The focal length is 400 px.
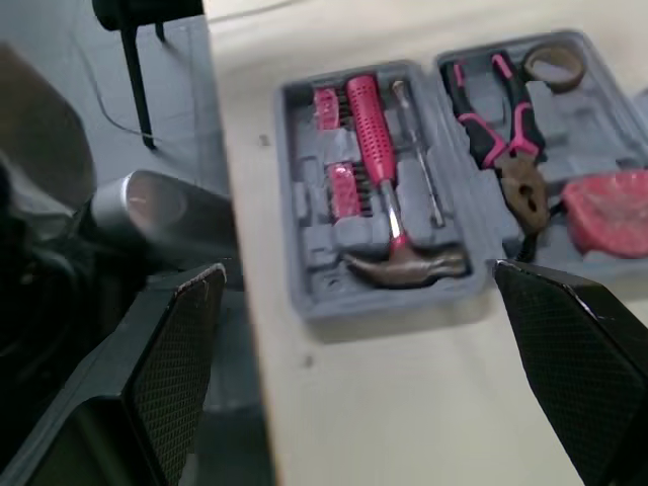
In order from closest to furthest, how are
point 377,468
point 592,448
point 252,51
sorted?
point 592,448 → point 377,468 → point 252,51

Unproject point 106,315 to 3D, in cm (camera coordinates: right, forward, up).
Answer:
(-16.9, 30.3, -5.8)

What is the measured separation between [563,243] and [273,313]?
187 mm

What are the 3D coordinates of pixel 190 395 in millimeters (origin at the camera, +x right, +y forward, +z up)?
(-26, 76, -30)

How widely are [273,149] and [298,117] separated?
0.033 m

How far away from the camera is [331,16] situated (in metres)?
0.384

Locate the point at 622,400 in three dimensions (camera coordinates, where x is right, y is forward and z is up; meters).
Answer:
(0.045, 0.060, -0.025)

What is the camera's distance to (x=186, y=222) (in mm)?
405

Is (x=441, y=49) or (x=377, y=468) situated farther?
(x=441, y=49)

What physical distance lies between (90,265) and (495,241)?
0.298 metres

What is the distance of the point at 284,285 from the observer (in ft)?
0.880

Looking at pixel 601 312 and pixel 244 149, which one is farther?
pixel 244 149

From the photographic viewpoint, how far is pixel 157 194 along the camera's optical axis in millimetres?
395

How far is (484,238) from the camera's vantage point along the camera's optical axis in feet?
0.803

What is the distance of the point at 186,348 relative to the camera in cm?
7.6

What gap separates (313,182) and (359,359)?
0.128m

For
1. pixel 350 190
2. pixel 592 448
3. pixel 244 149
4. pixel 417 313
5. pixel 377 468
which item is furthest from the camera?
pixel 244 149

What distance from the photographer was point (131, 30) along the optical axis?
101.4 centimetres

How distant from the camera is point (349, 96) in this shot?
1.040 ft

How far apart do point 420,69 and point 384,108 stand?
4.3 cm

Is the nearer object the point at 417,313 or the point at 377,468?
the point at 377,468

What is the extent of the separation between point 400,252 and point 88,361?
0.674ft

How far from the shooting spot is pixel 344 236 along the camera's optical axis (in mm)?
258
